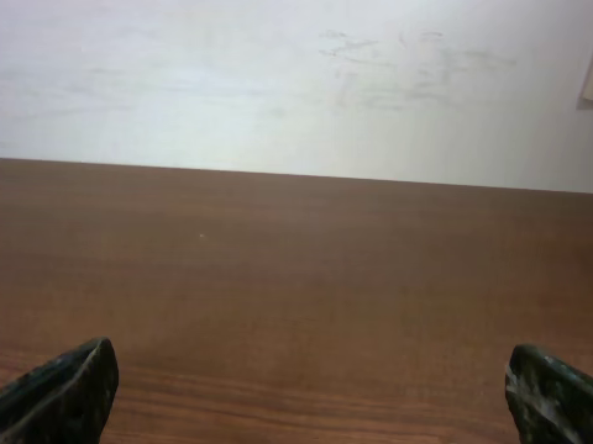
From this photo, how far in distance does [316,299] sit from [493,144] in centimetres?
38.1

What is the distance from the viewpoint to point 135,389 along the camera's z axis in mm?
293

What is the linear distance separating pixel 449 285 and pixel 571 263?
15.8cm

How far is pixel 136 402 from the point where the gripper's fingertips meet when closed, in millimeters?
239

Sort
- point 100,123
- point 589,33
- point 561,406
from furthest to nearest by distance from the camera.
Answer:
point 100,123
point 589,33
point 561,406

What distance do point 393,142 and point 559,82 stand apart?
233mm

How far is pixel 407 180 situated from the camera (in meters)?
0.617

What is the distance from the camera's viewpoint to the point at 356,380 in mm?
298

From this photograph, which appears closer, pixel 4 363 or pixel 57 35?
pixel 4 363

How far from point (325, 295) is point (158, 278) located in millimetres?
167

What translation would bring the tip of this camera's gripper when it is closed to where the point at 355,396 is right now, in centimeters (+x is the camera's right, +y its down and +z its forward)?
(3.8, 9.1, 19.1)

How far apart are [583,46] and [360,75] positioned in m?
0.290

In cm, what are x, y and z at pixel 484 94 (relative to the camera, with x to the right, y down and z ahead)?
(26.1, -17.7, 54.0)

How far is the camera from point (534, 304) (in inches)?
14.68

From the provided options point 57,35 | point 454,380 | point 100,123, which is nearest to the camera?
point 454,380

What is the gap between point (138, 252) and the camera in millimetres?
447

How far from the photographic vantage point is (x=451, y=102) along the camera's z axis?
55.2cm

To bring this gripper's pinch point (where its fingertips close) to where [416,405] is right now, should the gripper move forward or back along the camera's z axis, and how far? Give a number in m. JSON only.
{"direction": "forward", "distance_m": 0.185}

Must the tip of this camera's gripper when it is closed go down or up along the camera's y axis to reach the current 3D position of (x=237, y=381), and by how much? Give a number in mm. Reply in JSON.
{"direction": "down", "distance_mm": 83}

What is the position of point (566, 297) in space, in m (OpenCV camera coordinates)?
(0.266, 0.075, 0.380)

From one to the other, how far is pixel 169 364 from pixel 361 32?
1.495 ft

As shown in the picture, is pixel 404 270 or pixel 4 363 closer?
pixel 4 363

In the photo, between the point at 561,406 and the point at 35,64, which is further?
the point at 35,64

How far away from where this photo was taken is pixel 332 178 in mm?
630

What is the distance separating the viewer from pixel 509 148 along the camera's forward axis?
0.571m

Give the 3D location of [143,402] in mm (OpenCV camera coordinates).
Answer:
(-106, 126, 283)

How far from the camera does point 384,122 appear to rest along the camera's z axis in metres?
0.578
